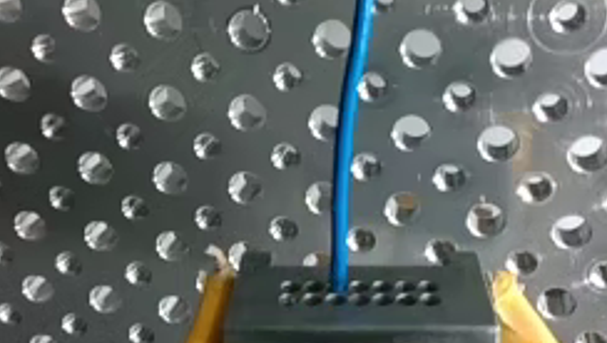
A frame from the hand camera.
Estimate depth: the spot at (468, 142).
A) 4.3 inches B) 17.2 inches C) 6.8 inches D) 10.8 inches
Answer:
C) 6.8 inches
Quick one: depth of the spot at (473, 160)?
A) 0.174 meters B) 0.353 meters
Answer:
A) 0.174 meters
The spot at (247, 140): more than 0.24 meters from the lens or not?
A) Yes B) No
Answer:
B) No
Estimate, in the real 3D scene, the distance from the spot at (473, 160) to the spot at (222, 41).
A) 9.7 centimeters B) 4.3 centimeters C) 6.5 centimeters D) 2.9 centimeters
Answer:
C) 6.5 centimeters
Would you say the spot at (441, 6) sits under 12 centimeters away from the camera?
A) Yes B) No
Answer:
B) No
